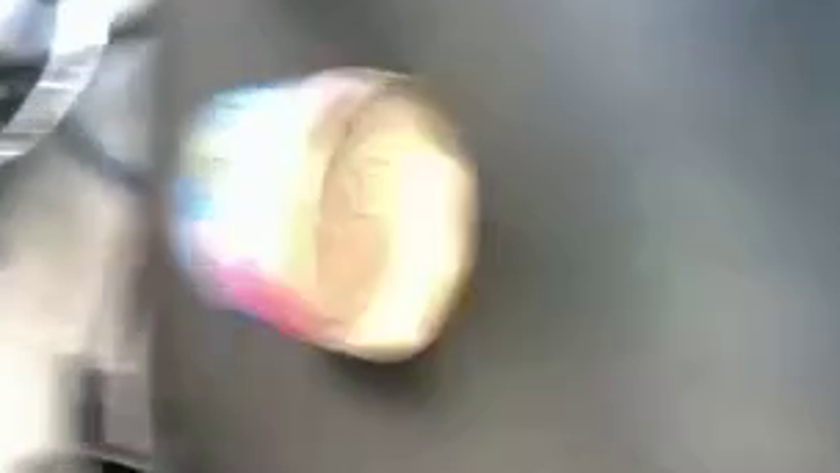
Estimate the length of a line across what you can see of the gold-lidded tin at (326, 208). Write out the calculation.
Physical size ≈ 8.4 cm
Edges: (311, 341), (343, 69)
Apparent size = sqrt((343 - 311)^2 + (341 - 69)^2) = 274 px
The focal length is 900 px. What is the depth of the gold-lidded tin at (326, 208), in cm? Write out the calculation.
Depth = focal length * physical size / apparent size = 900 * 8.4 / 274 = 27.6 cm
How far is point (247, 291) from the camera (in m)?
0.272
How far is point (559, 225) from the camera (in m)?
0.294
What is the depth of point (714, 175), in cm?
27.5
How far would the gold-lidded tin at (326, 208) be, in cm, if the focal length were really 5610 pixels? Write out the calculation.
Depth = focal length * physical size / apparent size = 5610 * 8.4 / 274 = 172.0 cm
